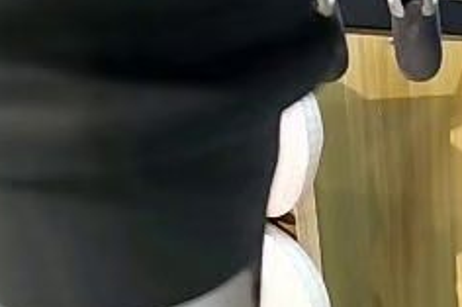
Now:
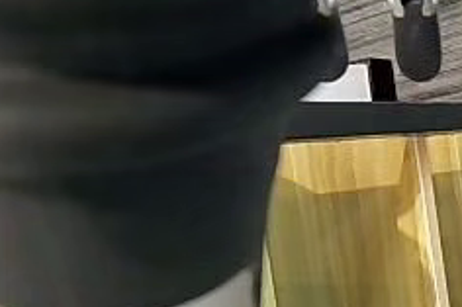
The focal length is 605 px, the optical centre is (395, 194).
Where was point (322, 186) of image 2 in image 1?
[372, 91]
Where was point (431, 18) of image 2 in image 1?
on the gripper
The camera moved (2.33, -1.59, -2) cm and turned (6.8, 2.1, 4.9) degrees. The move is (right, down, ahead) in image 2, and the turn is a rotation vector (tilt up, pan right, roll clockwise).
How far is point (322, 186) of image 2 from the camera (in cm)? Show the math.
Match in image 1: (372, 91)
Lens distortion: small
Corrected for the turn = (372, 91) rotated by (-6.8, -2.1, -4.9) degrees = (345, 167)
Parallax in x = 345 − 322 = 23 px
Pixels from centre = 345 − 395 = -50 px
Depth = (focal length × move right − pixels from centre × move ahead) / parallax = (605 × 2.33 − (-50) × (-2)) / 23 = (1409.65 − 100) / 23 = 1309.65 / 23 = 56.9 cm
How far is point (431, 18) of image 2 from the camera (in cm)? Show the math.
Match in image 1: it moves with the camera, so can't triangulate
Depth by eye ≈ 16.6 cm
